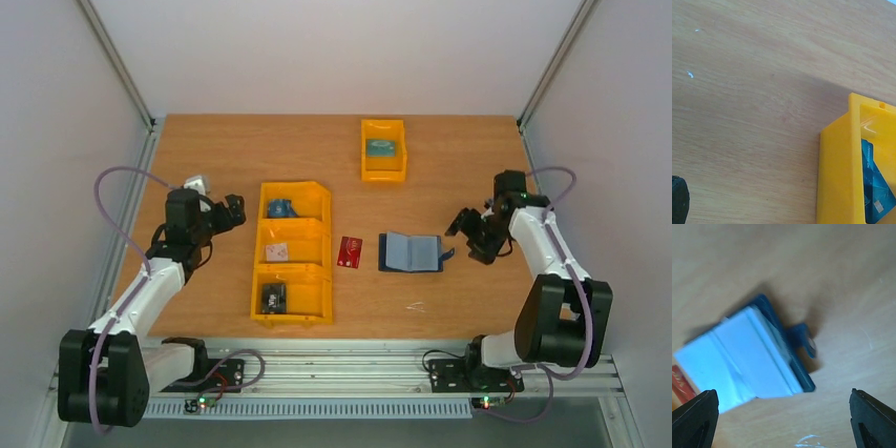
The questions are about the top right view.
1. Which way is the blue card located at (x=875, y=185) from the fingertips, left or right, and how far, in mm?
right 84
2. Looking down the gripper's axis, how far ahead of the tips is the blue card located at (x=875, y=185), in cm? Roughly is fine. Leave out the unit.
12
